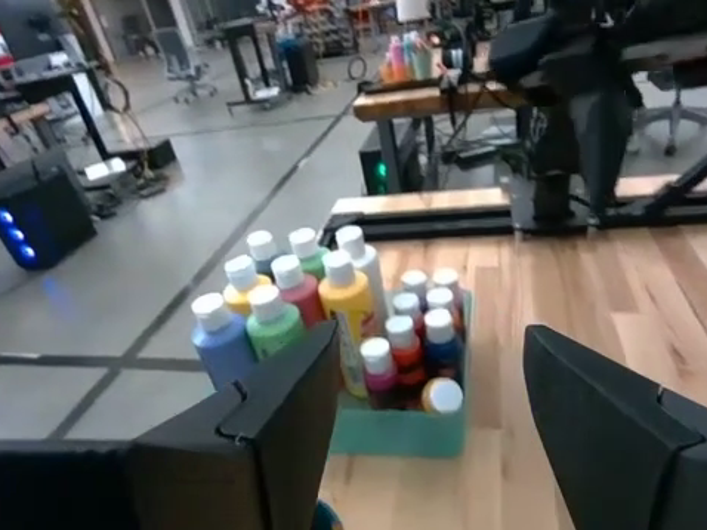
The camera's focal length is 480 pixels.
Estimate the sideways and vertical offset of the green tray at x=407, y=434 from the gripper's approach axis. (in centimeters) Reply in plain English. The sideways and vertical offset from the gripper's axis to the green tray at x=407, y=434 is 0.3 centimeters to the right and 22.7 centimeters down.
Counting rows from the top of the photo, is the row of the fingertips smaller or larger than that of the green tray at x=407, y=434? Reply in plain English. The row number is smaller for the fingertips.
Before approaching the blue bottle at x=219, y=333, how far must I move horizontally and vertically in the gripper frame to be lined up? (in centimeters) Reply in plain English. To line the gripper up with the blue bottle at x=219, y=333 in its own frame, it should move 16.3 centimeters to the left and 14.1 centimeters down.
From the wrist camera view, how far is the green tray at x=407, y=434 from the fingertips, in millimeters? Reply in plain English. Measured from the fingertips, the green tray at x=407, y=434 is 340 millimeters away.
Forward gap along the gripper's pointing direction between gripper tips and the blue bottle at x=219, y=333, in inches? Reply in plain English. Projected onto the approach axis, the distance from the fingertips to the blue bottle at x=219, y=333 comes to 11.0 inches.
